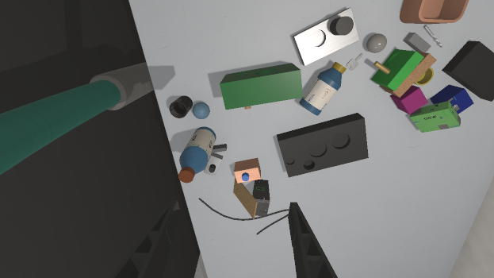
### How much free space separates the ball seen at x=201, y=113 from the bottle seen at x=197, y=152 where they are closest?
around 0.031 m

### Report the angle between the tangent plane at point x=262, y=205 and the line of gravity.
around 90°

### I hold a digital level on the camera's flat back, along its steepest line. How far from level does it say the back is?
around 26°

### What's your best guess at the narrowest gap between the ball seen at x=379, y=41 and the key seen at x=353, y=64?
around 0.013 m

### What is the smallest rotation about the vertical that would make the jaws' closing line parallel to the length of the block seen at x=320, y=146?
around 18°

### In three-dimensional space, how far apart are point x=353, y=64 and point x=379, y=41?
around 0.070 m

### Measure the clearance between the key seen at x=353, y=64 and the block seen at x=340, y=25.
around 0.035 m

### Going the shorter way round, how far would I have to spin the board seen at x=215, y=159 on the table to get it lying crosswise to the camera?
around 67°

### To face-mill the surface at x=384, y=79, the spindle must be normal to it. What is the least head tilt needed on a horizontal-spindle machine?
around 0°

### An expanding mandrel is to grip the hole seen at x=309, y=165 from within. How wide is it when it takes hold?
around 0.031 m

